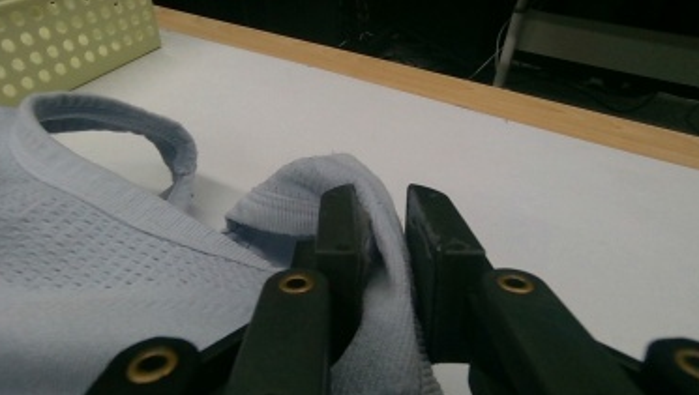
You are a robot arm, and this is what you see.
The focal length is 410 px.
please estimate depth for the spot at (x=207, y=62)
That's 414 millimeters.
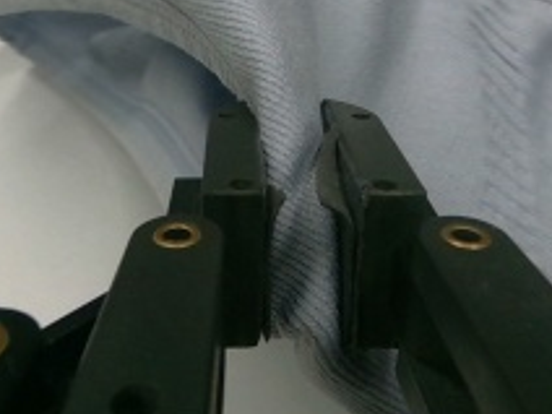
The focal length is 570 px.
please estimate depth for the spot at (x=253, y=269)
That's 86 millimeters.
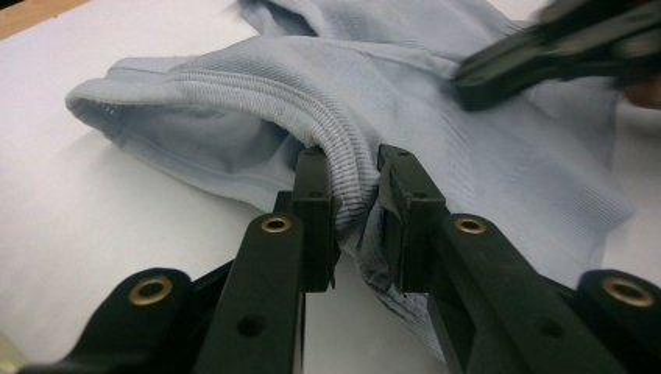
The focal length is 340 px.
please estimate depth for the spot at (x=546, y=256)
That's 171 millimeters.
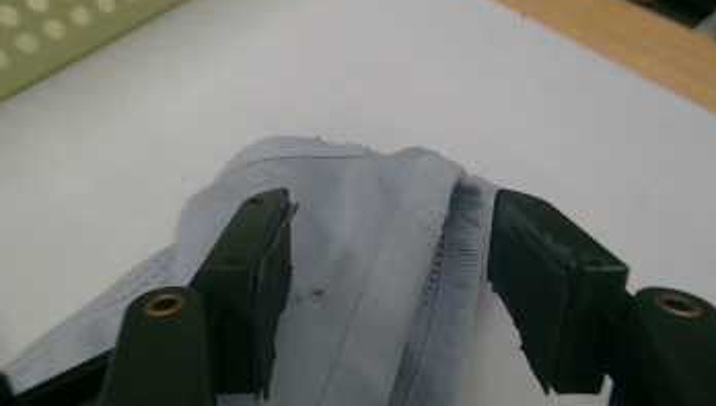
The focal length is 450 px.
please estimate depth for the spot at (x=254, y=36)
That's 260 millimeters.
